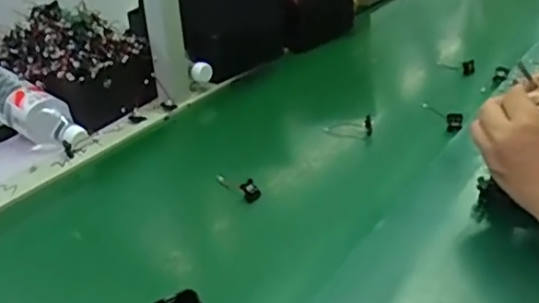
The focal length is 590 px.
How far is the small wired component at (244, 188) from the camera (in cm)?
70.0
